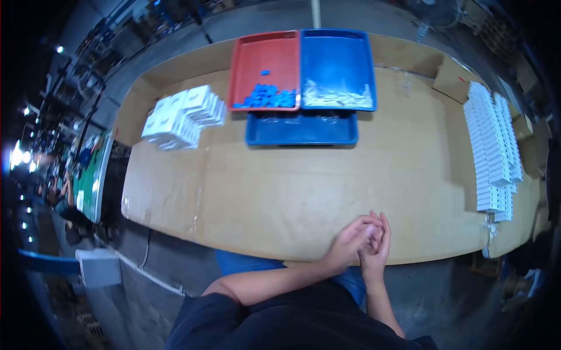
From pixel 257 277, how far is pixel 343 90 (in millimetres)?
575

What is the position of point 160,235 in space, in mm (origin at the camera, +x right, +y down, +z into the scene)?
(-1187, 529, 1355)

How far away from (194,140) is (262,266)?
1.691 ft

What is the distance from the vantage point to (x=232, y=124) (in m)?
0.627

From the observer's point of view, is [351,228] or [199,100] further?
[199,100]

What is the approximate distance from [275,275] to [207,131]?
57.8 cm

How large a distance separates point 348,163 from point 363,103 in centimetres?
19.9

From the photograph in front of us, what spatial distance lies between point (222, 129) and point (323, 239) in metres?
0.523

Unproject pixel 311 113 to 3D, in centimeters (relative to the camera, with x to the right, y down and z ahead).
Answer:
(8.9, -22.1, 57.0)

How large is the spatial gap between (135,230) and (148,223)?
1.380 m

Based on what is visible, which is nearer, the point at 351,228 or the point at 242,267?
the point at 351,228

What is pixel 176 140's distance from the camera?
0.564 m

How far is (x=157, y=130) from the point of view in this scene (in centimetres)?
48.4

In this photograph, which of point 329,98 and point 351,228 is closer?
point 351,228

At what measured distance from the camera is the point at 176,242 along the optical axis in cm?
132.9

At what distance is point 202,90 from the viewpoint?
1.691 feet

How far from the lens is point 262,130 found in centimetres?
58.8

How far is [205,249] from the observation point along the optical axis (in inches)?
52.70

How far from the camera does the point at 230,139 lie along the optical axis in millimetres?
610

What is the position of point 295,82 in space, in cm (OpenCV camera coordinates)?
(3.2, -31.1, 51.4)

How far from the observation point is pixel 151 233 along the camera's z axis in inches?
54.07
